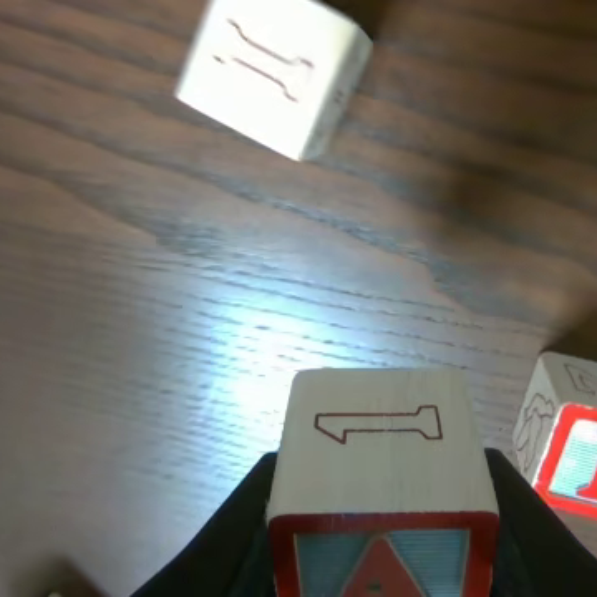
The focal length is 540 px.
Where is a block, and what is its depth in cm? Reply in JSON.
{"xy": [382, 513], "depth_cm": 7.3}
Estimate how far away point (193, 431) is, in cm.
17.4
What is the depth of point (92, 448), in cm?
18.1
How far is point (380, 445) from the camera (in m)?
0.084
